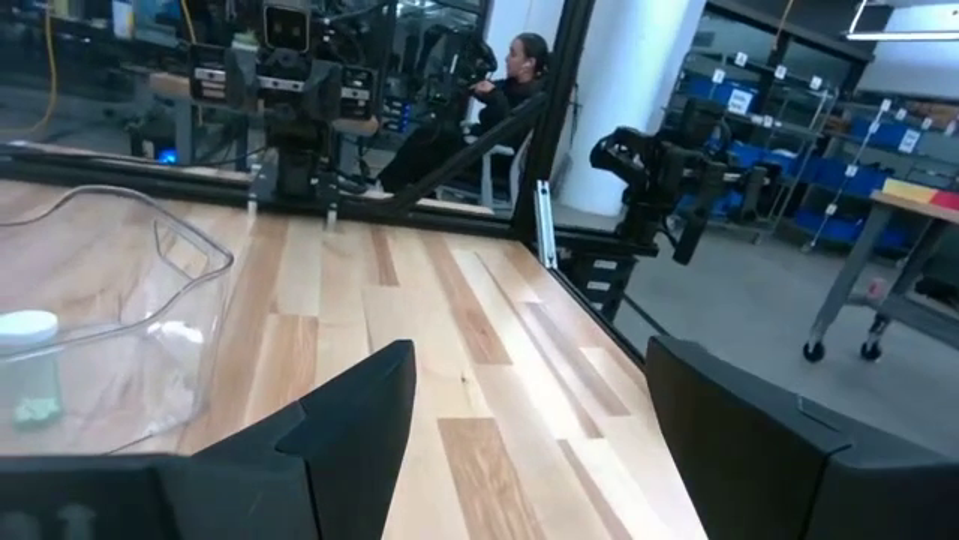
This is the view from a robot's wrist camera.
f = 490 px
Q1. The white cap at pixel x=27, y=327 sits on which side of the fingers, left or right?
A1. Left

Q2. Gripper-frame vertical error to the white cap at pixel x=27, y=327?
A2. Down: 59 mm

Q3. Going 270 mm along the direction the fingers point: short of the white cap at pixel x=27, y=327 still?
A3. No

